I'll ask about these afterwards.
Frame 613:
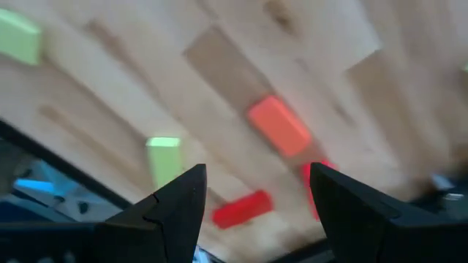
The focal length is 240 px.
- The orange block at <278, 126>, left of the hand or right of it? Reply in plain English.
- To line up with the orange block at <278, 126>, the gripper must shift right.
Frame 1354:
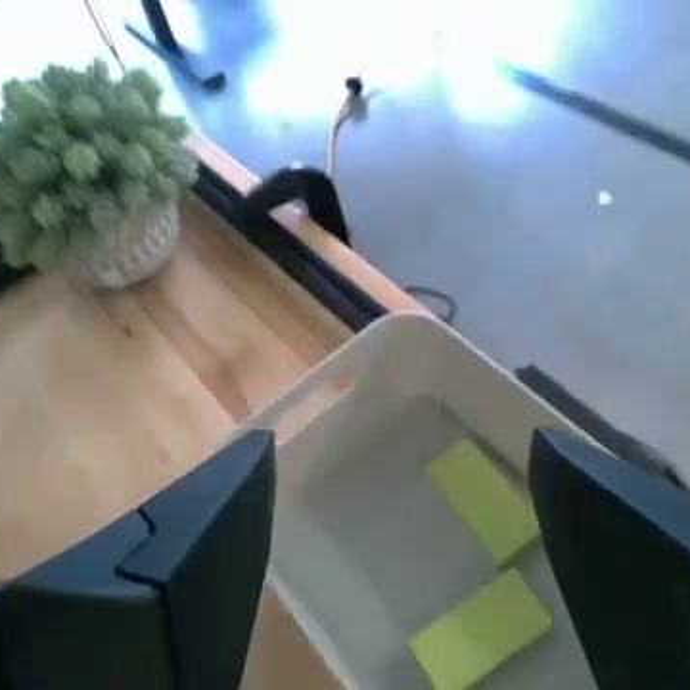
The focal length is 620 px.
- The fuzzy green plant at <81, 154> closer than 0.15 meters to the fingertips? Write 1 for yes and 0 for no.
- 0
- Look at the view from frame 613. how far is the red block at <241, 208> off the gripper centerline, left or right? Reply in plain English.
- The TCP must translate sideways to align with the red block at <241, 208>, by 0.008 meters left.
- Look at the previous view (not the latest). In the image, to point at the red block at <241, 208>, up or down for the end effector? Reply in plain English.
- In the wrist camera image, pointing straight at the red block at <241, 208> requires the gripper to move down.
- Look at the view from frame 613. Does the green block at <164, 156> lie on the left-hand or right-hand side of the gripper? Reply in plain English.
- Relative to the gripper, the green block at <164, 156> is on the left.
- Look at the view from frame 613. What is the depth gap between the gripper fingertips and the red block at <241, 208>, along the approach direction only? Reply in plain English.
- The along-axis distance from the fingertips to the red block at <241, 208> works out to 0.143 meters.
